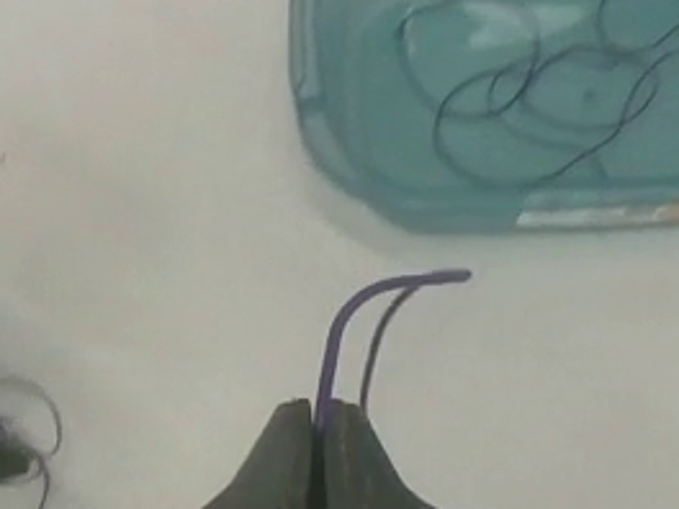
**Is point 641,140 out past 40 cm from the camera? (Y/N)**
Y

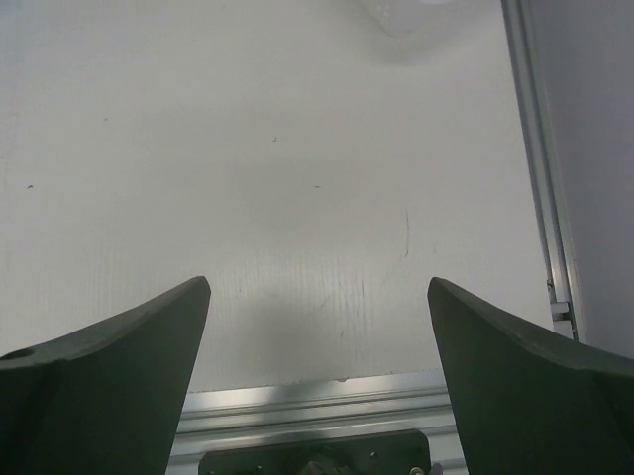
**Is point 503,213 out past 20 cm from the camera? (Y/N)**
Y

